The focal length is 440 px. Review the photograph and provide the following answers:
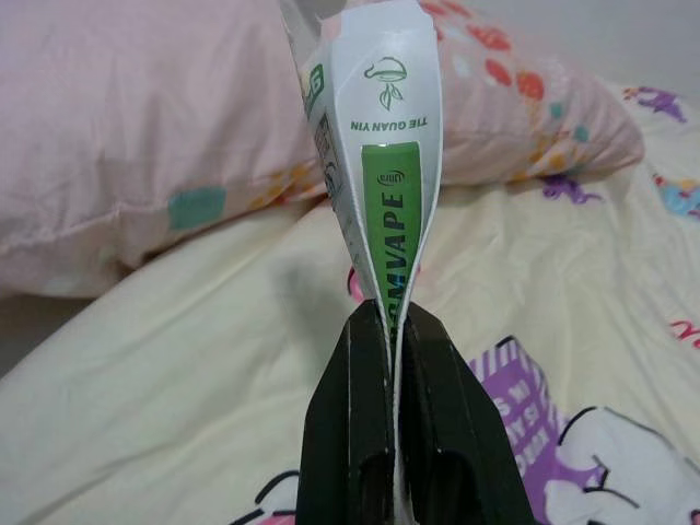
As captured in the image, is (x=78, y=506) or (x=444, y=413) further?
(x=78, y=506)

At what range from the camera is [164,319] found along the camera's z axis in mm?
224

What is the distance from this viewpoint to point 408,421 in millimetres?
80

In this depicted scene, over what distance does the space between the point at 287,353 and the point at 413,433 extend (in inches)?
6.32

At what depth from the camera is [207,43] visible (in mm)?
254

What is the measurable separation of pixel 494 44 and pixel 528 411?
0.999 feet

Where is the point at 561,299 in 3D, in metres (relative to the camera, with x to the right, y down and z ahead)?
(0.153, 0.030, 0.320)

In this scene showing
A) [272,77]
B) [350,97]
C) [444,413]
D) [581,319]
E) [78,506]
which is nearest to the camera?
[444,413]

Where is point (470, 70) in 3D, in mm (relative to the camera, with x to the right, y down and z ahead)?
(92, -143, 336)

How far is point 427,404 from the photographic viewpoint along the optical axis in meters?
0.071

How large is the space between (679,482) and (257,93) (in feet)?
0.989

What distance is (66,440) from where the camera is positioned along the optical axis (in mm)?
184

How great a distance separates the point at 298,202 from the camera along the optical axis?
30.9 centimetres

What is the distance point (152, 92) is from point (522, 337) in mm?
251

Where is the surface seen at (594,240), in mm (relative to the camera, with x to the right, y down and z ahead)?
(218, -16, 393)

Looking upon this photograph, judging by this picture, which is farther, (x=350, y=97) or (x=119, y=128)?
(x=119, y=128)

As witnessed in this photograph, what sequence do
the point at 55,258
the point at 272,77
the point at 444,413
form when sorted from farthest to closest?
the point at 272,77
the point at 55,258
the point at 444,413

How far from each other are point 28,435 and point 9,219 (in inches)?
3.60

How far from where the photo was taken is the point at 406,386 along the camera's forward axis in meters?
0.084

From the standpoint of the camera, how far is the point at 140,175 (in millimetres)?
218

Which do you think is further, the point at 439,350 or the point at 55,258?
the point at 55,258

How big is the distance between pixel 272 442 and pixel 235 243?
12.2 cm

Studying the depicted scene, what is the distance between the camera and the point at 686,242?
422mm
